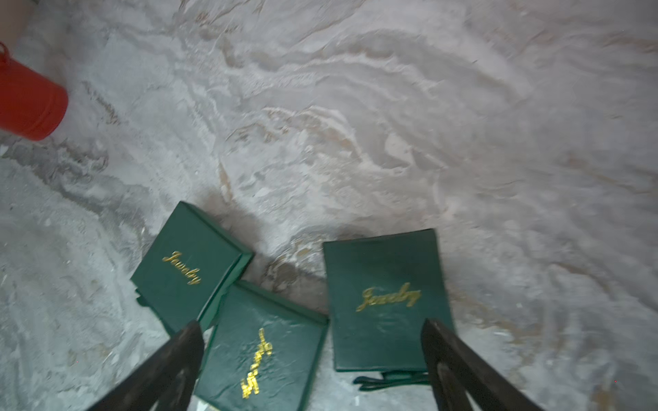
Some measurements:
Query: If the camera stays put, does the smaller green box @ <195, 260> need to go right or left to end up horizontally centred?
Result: right
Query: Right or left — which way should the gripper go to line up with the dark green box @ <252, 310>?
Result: left
